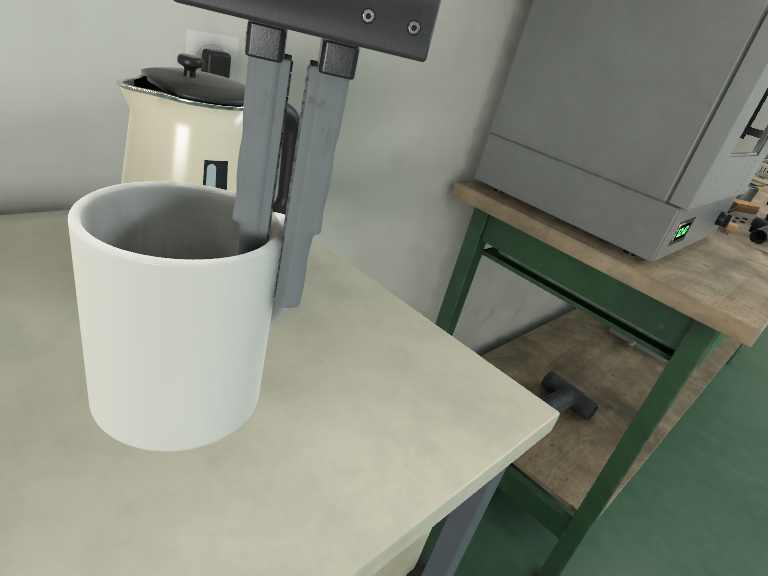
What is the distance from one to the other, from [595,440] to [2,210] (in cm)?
156.4

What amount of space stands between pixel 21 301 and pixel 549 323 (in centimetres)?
199.3

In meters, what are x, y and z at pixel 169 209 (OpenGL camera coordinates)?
(-0.100, 0.036, -0.242)

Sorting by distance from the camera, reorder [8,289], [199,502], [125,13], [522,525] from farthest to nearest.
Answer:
[522,525], [125,13], [8,289], [199,502]

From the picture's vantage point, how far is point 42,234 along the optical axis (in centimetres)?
62.0

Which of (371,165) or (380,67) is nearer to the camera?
(380,67)

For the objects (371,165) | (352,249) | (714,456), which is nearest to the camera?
(371,165)

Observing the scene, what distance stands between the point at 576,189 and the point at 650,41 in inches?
11.70

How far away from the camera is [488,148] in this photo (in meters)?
1.236

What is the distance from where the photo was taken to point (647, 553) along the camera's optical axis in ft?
5.166

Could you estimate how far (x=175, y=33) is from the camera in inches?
26.97

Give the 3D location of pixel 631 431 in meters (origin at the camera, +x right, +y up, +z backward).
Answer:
(0.542, -0.314, -1.144)

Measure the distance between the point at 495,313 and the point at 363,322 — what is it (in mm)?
1367

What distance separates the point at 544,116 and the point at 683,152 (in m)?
0.291

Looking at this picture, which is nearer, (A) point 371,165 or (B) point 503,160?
(A) point 371,165

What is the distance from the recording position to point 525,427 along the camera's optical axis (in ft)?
1.712

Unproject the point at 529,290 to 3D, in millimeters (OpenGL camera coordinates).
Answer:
(569, -10, -2040)

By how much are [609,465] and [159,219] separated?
1.218 m

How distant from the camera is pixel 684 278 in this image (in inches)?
41.24

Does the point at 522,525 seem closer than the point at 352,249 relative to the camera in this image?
No

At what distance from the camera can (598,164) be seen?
1067mm

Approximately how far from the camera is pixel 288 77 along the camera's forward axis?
18.2cm

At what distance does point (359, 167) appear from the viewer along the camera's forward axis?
41.21 inches
